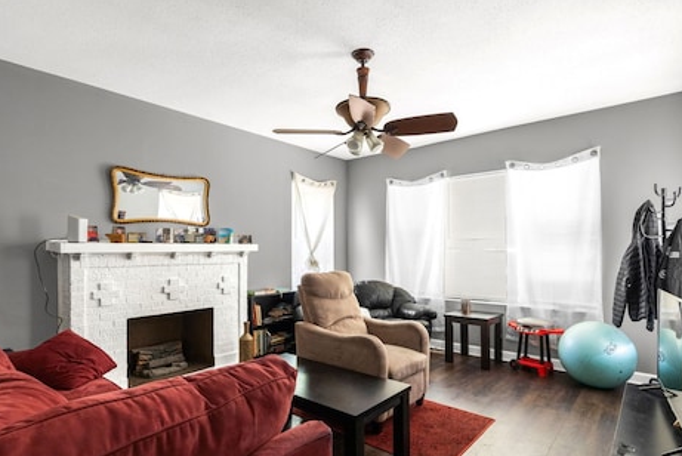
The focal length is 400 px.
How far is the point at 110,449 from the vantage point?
26.7 inches

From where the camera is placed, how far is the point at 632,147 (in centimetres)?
383

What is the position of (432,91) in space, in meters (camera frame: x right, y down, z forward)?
(0.75, -1.12, 3.47)

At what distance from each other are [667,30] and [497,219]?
7.34 ft

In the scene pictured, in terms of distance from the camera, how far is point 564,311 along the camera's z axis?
13.3ft

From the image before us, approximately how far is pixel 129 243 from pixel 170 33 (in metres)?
1.61

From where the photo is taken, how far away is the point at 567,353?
138 inches

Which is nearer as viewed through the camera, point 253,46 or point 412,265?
point 253,46

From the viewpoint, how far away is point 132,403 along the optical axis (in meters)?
0.77

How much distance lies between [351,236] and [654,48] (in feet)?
12.5

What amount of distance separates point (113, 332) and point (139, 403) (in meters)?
2.70

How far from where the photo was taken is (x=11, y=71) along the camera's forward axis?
9.29 feet

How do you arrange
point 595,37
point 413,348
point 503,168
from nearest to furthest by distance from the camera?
point 595,37 → point 413,348 → point 503,168

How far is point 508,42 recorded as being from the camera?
271 centimetres

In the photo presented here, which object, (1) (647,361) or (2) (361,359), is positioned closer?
(2) (361,359)

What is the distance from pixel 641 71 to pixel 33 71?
14.8 ft

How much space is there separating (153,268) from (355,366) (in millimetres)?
1906

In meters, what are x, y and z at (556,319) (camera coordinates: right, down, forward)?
(2.13, 0.92, 4.09)

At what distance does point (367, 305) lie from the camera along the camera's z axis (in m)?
4.82

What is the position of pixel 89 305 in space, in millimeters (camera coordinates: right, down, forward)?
(-1923, 596, 2936)

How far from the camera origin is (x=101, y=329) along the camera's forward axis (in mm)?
2986

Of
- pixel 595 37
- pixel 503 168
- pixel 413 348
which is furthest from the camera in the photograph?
pixel 503 168
